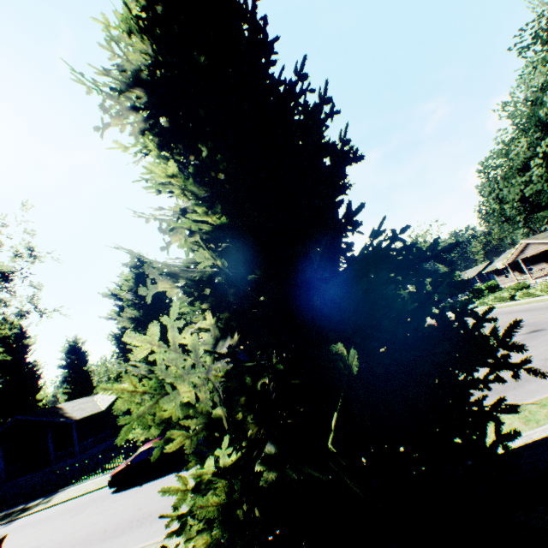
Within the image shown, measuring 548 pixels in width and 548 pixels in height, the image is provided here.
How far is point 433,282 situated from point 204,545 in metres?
5.11

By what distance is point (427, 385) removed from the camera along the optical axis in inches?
194

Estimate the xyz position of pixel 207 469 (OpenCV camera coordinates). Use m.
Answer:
(-0.77, 2.27, 3.18)

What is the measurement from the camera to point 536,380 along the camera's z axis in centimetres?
1055

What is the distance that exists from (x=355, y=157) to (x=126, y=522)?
50.8 ft

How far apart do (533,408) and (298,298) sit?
933 cm

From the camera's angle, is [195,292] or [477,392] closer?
[195,292]

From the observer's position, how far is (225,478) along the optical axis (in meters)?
3.45

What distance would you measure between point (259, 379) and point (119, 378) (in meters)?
46.8

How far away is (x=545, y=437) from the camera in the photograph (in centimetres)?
597

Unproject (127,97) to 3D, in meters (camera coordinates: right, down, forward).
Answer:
(-3.19, -3.84, 5.95)

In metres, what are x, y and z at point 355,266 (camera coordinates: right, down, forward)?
(1.44, -0.13, 4.83)

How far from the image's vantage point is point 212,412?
4328 mm

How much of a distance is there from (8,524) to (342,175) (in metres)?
27.0

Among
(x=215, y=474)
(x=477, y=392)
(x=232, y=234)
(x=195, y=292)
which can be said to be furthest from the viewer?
(x=477, y=392)

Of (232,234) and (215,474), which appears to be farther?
(232,234)

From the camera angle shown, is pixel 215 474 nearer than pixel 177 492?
Yes

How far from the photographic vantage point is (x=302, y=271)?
4.23 m

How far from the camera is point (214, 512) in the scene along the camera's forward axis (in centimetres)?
269

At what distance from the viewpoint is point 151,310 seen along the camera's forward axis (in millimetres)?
22031

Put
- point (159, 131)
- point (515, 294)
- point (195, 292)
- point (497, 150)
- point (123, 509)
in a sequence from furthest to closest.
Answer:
point (515, 294) > point (497, 150) > point (123, 509) > point (159, 131) > point (195, 292)

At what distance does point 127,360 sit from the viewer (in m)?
44.2

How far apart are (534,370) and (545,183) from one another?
27261mm
